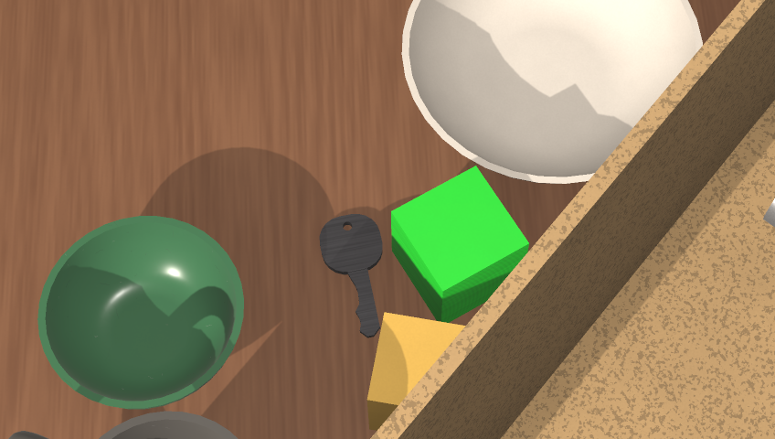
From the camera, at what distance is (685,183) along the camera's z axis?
584mm

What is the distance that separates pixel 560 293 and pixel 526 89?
0.582ft

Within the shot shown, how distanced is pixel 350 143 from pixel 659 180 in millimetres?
168

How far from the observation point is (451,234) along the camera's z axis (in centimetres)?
58.9

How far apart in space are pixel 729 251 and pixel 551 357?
0.103 meters

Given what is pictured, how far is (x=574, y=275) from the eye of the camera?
49.9 centimetres

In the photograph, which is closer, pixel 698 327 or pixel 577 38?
pixel 698 327

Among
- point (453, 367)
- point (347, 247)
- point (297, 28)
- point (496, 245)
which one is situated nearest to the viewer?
point (453, 367)

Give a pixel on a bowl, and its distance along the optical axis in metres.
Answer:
(543, 77), 0.658 metres

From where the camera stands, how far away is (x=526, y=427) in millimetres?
594

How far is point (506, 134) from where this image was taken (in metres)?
0.647

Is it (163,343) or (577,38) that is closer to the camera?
(163,343)

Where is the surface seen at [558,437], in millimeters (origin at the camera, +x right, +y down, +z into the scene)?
(67, 86, 592)

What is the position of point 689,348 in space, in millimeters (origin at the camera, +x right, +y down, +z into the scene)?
(122, 52, 606)

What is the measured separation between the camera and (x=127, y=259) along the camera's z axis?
2.019 ft

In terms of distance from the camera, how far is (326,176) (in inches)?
25.35

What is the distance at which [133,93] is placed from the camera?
0.662m

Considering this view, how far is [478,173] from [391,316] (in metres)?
0.070
